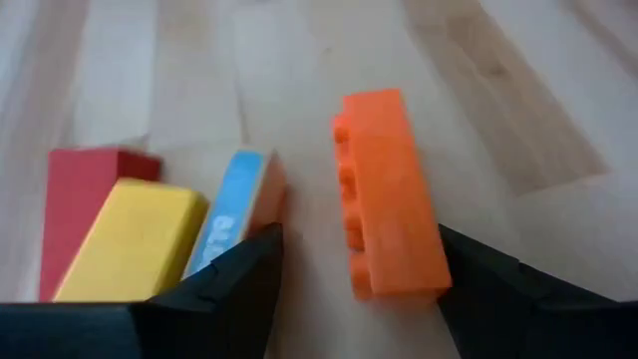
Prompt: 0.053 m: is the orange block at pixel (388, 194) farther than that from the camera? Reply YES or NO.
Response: YES.

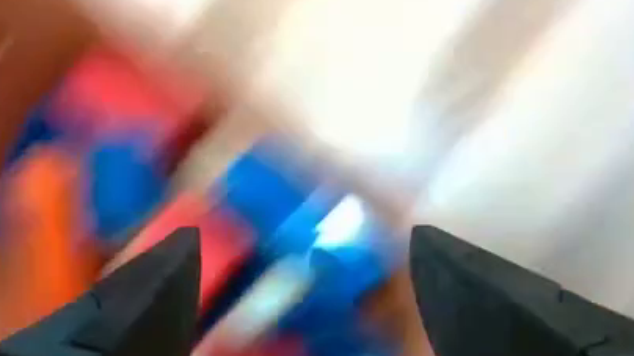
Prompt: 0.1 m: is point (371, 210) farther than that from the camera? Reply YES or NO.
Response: YES.

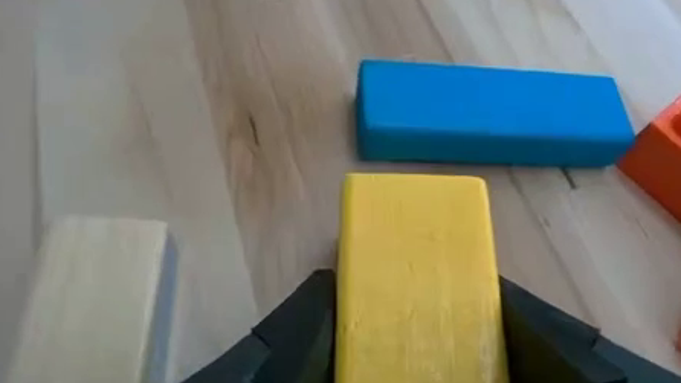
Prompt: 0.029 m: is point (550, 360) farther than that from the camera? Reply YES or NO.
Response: YES.

